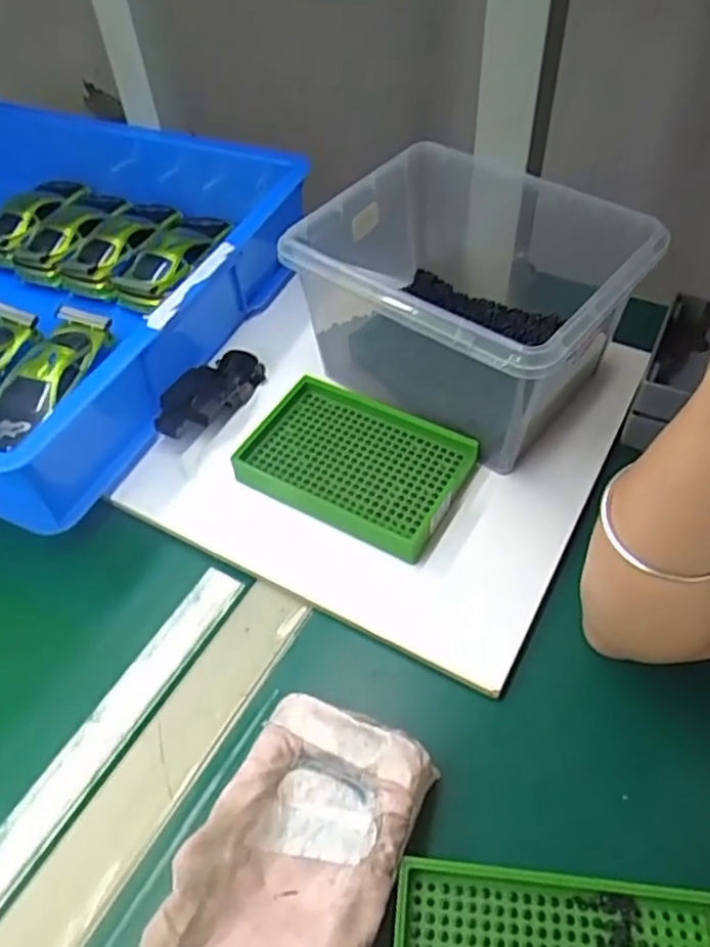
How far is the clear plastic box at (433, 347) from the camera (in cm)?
46.6
